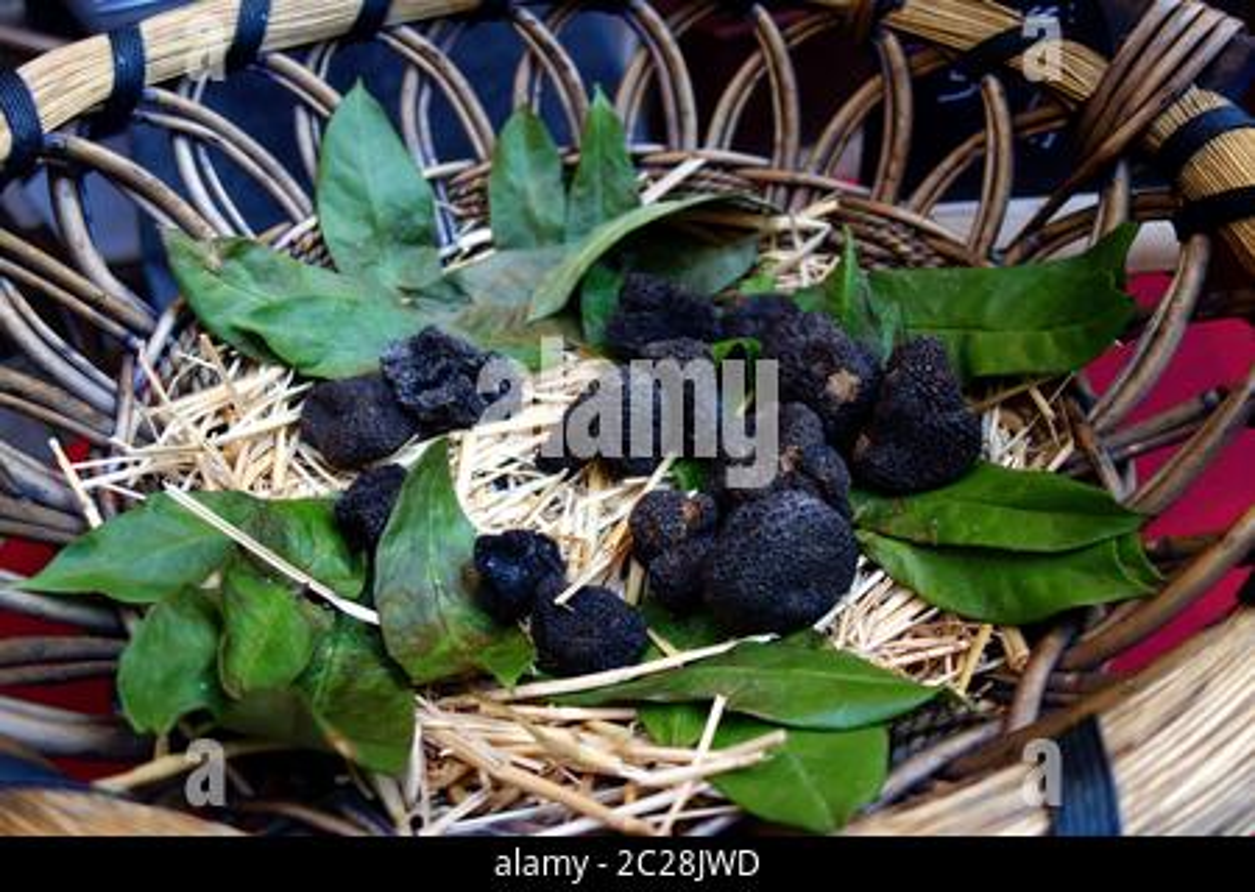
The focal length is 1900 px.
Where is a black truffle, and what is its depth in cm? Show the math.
Position in the image: (918, 425)
Opposite edges: (904, 491), (935, 341)
Apparent size = sqrt((935 - 904)^2 + (491 - 341)^2) = 153 px
True size: about 4.7 cm
Depth = focal length * true size / apparent size = 1900 * 4.7 / 153 = 58.4 cm
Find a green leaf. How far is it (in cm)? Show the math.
Position in the image: (779, 687)
Opposite edges: (567, 698), (935, 692)
Apparent size = sqrt((935 - 567)^2 + (698 - 692)^2) = 368 px
True size: about 10.2 cm
Depth = focal length * true size / apparent size = 1900 * 10.2 / 368 = 52.7 cm
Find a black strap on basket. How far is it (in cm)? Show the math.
Position in the image: (1086, 784)
Opposite edges: (1083, 723), (1089, 834)
Apparent size = sqrt((1089 - 1083)^2 + (834 - 723)^2) = 111 px
True size: about 2.7 cm
Depth = focal length * true size / apparent size = 1900 * 2.7 / 111 = 46.2 cm
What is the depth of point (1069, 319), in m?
0.607
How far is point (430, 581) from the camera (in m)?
0.560
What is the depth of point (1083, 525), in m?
0.554
